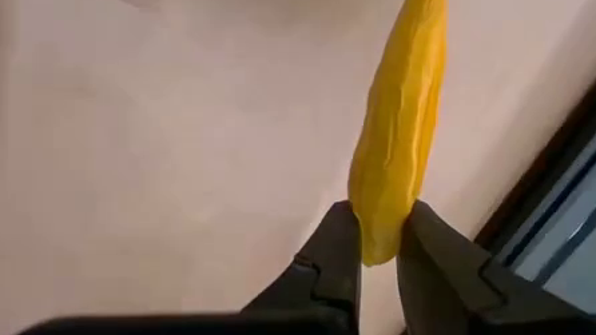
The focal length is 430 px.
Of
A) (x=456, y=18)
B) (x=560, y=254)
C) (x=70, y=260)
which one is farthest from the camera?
(x=560, y=254)

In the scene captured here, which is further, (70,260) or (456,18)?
(70,260)

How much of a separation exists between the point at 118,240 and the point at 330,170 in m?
0.11

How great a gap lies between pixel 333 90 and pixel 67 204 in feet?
0.43

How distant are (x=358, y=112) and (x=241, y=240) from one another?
0.300ft

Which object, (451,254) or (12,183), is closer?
(451,254)

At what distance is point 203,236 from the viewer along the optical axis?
0.739 feet

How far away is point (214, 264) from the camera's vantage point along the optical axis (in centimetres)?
23.7

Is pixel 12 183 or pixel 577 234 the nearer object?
pixel 12 183

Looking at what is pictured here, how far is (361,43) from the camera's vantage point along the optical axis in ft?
0.57

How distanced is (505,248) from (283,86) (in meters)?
0.16

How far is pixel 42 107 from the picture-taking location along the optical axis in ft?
0.59

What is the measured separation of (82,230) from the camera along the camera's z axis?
0.22 meters

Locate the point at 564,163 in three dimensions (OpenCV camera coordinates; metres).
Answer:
(0.136, -0.002, 0.211)

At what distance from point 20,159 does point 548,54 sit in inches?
9.20

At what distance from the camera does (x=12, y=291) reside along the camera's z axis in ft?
0.77

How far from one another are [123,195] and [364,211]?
0.15 metres

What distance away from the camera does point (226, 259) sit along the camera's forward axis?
23.5cm

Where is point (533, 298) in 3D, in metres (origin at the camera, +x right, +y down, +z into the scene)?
(0.034, 0.019, 0.060)

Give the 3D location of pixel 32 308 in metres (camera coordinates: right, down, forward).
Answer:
(-0.140, 0.075, 0.242)

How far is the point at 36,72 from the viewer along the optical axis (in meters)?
0.17

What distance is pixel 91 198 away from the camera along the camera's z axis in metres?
0.21

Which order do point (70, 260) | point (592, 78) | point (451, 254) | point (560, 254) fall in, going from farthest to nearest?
point (560, 254)
point (70, 260)
point (592, 78)
point (451, 254)
